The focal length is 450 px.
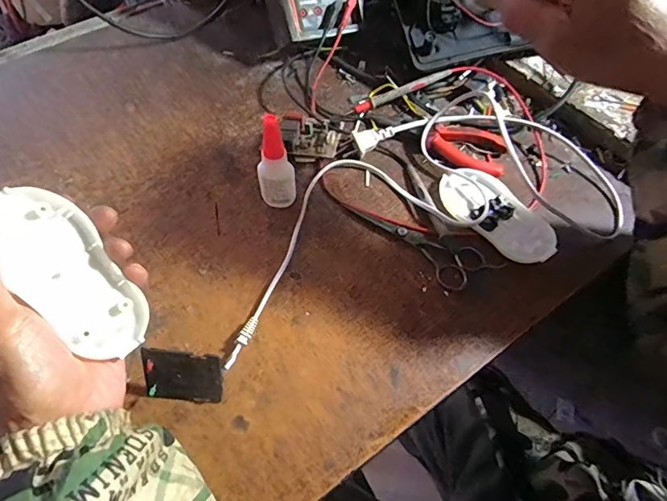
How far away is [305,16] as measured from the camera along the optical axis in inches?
20.75

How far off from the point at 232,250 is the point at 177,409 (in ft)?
0.463

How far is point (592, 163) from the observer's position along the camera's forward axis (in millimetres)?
468

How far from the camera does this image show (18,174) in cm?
45.4

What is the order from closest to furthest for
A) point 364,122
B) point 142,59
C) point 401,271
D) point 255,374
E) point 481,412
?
point 255,374
point 401,271
point 364,122
point 142,59
point 481,412

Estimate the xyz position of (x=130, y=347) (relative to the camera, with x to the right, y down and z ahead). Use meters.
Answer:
(-0.133, 0.064, 0.298)

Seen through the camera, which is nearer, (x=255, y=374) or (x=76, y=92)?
(x=255, y=374)

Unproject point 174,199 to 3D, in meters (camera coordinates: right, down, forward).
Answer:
(-0.154, -0.049, 0.440)

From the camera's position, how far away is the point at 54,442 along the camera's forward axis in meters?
0.242

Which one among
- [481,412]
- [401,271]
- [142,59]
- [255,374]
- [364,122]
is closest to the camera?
[255,374]

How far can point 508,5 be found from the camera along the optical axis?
0.969 feet

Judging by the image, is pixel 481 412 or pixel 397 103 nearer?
pixel 397 103

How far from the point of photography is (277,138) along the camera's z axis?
0.374 m

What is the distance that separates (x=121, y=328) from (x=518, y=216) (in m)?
0.349

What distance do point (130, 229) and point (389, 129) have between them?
0.273 m

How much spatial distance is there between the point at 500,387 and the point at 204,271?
1.720ft

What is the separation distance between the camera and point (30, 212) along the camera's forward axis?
28.5 centimetres

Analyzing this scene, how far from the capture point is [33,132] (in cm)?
48.8

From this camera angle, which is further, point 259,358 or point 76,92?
point 76,92

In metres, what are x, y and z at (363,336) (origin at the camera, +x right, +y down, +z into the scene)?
(0.024, 0.070, 0.373)

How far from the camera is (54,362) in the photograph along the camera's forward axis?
0.250 m

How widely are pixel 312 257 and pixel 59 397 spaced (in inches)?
8.77

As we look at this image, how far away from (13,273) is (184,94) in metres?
0.315
